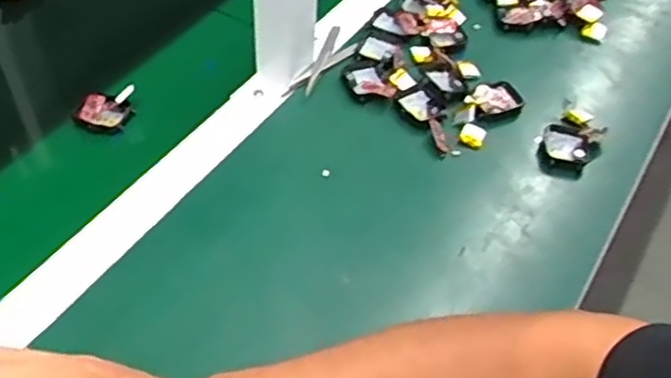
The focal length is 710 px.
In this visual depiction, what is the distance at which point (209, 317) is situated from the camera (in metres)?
0.53

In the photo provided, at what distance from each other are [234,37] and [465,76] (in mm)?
230

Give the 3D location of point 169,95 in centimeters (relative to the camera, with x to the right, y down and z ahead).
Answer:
(-17.3, -9.8, 73.9)

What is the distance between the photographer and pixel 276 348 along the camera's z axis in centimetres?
52.2

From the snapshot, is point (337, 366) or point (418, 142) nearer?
point (337, 366)

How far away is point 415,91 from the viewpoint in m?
0.63

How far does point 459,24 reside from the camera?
68.3 cm

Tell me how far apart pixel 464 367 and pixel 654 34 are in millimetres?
460

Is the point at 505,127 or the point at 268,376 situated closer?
the point at 268,376

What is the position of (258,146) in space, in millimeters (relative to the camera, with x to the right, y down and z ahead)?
(-63, -35, 586)

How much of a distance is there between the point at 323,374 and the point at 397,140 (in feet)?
0.83

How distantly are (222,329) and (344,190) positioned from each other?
0.471ft

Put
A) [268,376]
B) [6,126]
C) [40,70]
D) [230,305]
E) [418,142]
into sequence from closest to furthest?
1. [268,376]
2. [230,305]
3. [418,142]
4. [40,70]
5. [6,126]

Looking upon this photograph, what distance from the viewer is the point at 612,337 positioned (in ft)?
1.31

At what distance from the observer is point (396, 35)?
26.56 inches

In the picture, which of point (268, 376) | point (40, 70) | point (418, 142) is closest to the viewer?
point (268, 376)

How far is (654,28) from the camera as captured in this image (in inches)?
27.64

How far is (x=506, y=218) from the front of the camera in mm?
557

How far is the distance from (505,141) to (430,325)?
229mm

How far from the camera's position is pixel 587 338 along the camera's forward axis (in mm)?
405

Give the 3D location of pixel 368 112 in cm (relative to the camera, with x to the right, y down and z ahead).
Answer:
(2.9, -6.7, 61.7)

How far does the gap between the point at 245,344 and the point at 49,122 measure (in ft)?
1.89

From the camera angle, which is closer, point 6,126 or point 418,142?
point 418,142
